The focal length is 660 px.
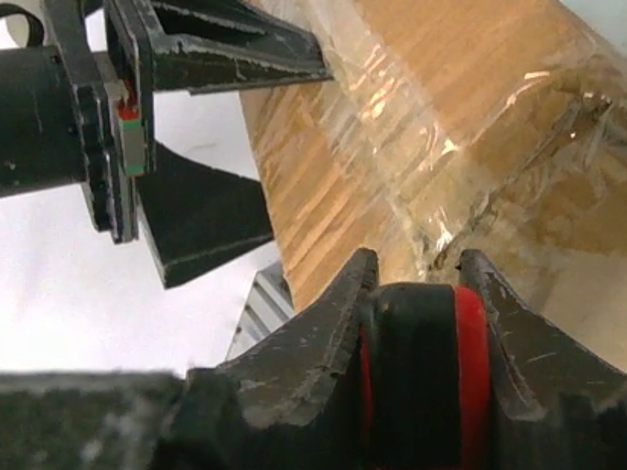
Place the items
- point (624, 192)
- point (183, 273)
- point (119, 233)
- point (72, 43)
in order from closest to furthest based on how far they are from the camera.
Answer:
point (624, 192) < point (72, 43) < point (119, 233) < point (183, 273)

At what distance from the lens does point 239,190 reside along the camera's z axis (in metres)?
0.334

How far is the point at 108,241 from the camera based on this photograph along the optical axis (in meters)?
0.741

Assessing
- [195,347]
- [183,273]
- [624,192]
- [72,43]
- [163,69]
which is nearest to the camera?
[624,192]

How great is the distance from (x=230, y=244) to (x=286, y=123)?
0.220ft

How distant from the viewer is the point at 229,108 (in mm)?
745

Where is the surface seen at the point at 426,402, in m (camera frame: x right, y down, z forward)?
(0.016, 0.024, 0.093)

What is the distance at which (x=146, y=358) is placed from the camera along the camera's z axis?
79.8 centimetres

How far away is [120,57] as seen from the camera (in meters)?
0.250

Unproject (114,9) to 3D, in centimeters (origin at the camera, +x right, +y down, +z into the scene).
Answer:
(-6.8, -7.9, 23.8)

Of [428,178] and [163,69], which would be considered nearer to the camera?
[428,178]

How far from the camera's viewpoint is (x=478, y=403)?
0.304 ft

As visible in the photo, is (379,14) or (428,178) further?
(379,14)

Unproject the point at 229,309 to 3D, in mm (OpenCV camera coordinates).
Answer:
(-96, 88, 819)

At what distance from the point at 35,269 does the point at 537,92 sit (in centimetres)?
66.1

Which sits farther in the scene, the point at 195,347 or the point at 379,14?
the point at 195,347

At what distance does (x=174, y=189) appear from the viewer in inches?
12.93

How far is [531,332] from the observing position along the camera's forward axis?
9.4cm

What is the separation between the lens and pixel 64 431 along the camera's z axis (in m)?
0.037

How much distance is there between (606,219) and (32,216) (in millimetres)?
637

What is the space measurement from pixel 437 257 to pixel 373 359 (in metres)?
0.088

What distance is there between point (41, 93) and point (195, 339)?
58.3cm

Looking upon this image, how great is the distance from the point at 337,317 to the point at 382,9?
15.4 cm
